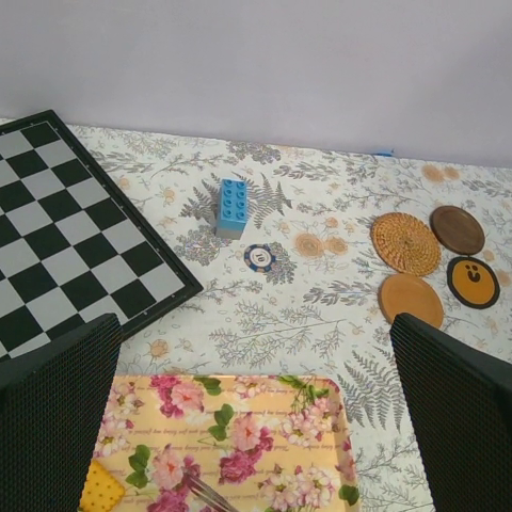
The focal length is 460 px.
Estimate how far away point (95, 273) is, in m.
0.484
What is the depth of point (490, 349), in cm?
59.4
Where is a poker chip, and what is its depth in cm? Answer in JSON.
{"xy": [257, 255], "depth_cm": 57.5}
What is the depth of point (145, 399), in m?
0.446
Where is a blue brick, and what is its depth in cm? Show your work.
Pixel: (233, 192)
Edge pixels: (231, 233), (236, 180)
Size in the image = √((236 − 231)² + (233 − 180)²) = 53 px
Actual size ≈ 6.9 cm
Distance from the camera = focal length × actual size / size in the image = 460 × 6.9 / 53 = 59.9 cm
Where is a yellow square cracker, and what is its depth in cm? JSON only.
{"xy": [104, 491], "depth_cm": 38.9}
